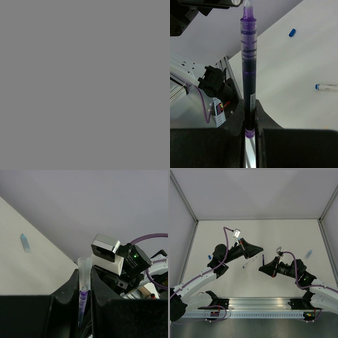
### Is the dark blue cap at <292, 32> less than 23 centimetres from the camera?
No

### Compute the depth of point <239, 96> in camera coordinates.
51.7 centimetres

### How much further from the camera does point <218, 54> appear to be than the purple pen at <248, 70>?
66.4 centimetres

